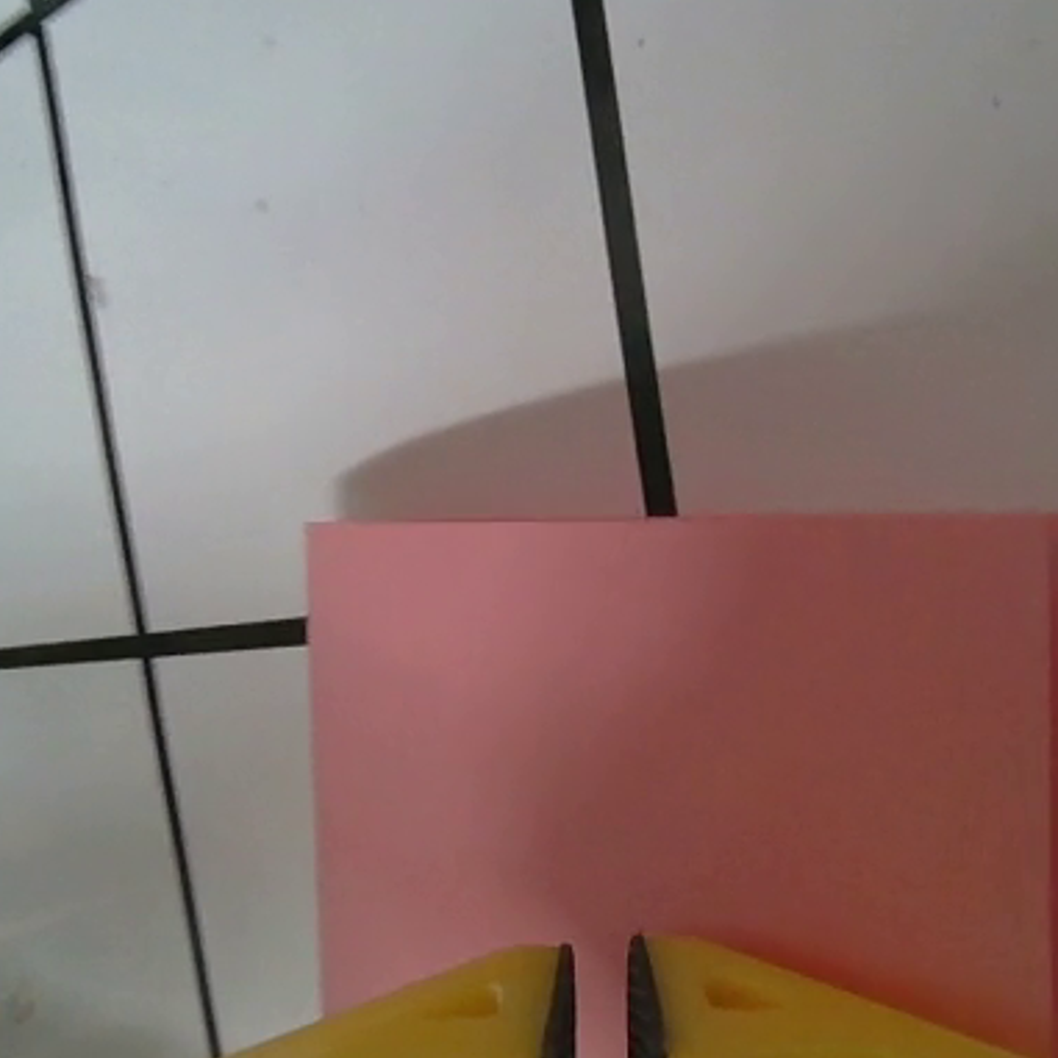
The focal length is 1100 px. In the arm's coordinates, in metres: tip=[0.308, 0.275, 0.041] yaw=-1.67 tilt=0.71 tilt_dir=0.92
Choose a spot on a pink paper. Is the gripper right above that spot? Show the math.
Pink paper: at (798, 740)
Spot straight below the gripper: (616, 988)
Error right in the picture ≈ 0.016 m
Error up in the picture ≈ 0.024 m
Picture right, in the arm's axes = (cos(yaw), sin(yaw)) = (cos(-1.67), sin(-1.67)) = (-0.099, -0.995)
Picture up, in the arm's axes = (-sin(yaw), cos(yaw)) = (0.995, -0.099)
Move = error right × picture right + error up × picture up = 0.016 × (-0.099, -0.995) + 0.024 × (0.995, -0.099) = (0.022, -0.018) m
Target = tip + move = (0.308, 0.275) + (0.022, -0.018) = (0.330, 0.257) m
Distance to move = √(0.022² + (-0.018)²) = 0.028 m
Lined up (within 0.02 m)? 0.028 ≥ 0.02, so no
